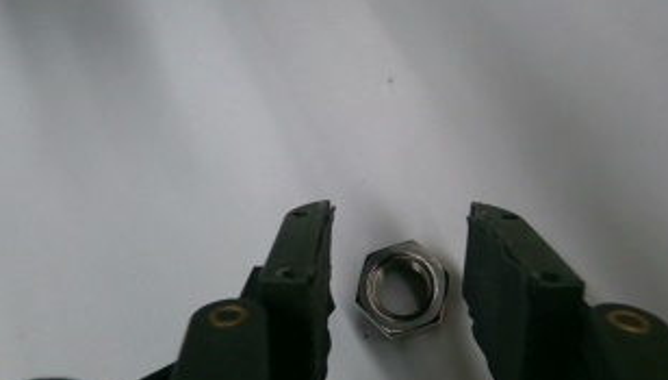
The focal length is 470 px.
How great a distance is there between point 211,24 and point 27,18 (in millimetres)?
73

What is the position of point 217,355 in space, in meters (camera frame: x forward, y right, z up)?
(0.059, -0.015, -0.021)

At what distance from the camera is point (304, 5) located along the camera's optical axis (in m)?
0.157

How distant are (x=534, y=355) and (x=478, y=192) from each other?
6.2 cm

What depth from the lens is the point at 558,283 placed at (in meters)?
0.067

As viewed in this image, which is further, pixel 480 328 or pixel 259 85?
pixel 259 85

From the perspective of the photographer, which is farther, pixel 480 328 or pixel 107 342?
pixel 107 342

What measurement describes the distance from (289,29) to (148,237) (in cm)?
7.9

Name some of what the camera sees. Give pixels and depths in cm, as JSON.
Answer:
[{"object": "small steel nut", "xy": [404, 292], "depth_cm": 11.7}]

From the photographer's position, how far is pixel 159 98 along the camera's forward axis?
15.5 centimetres

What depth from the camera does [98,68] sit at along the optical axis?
0.164m

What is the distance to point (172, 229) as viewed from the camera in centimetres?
13.8

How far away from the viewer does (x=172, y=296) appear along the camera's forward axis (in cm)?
13.1

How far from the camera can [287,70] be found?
15.0 cm

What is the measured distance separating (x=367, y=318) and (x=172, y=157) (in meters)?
0.077

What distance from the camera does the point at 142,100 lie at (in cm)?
15.6

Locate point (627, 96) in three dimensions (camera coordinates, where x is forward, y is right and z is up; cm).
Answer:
(12.7, 8.1, 2.6)

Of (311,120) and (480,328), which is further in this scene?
(311,120)
